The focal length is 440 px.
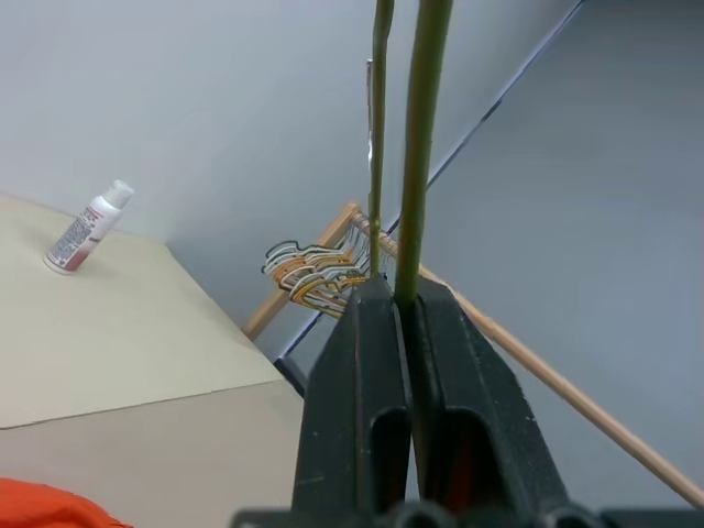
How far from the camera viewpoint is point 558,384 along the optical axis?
69.1 centimetres

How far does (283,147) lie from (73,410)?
667mm

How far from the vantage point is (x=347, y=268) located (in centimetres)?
77.0

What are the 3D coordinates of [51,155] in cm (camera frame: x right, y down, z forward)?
(-39.5, -14.4, 56.6)

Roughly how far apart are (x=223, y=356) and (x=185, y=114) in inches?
14.96

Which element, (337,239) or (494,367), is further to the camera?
(337,239)

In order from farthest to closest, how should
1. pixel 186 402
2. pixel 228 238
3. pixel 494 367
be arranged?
pixel 228 238 → pixel 186 402 → pixel 494 367

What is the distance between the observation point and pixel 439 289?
0.08 metres

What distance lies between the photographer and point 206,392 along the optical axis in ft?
1.72

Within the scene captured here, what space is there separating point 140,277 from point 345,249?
351 millimetres

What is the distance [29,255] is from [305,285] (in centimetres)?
35.3

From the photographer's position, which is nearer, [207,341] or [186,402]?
[186,402]

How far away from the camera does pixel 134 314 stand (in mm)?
560

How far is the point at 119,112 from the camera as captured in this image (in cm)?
59.5

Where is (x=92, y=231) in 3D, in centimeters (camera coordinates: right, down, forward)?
(-30.4, -3.9, 50.8)

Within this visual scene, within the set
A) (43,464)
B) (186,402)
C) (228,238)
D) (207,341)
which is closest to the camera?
(43,464)

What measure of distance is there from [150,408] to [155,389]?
1.38 inches

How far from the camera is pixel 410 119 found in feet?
0.21

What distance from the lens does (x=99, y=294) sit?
21.12 inches

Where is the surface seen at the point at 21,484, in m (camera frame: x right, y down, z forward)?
(-0.194, 0.130, 0.253)

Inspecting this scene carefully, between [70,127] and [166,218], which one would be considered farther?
[166,218]

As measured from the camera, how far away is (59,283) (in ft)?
1.63
